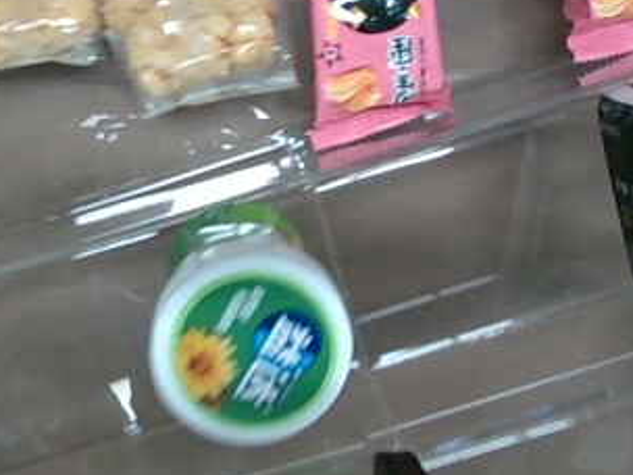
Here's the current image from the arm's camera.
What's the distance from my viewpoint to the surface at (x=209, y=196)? Depth: 37.4 centimeters.
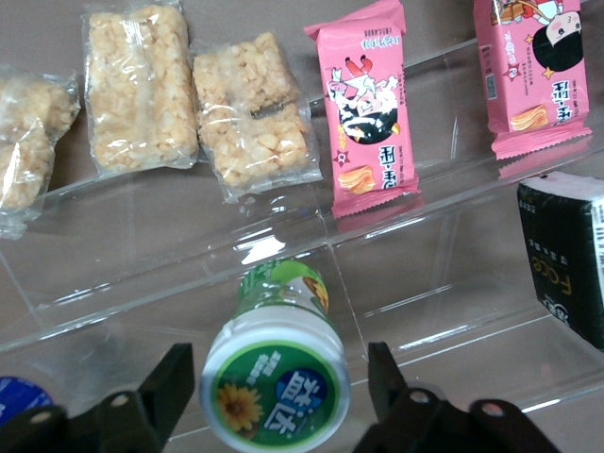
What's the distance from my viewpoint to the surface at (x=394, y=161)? Depth: 21.9 centimeters.
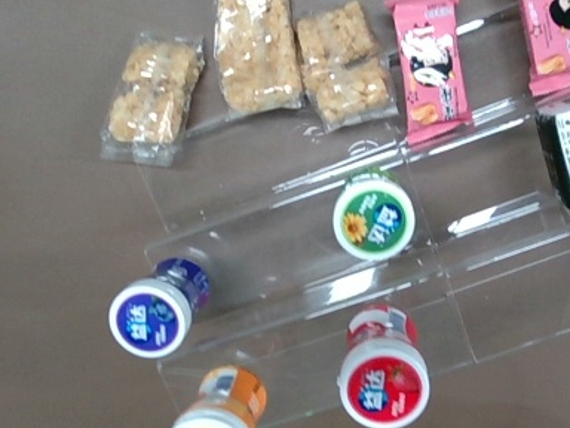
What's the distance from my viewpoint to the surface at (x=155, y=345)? Depth: 41.7 centimeters.
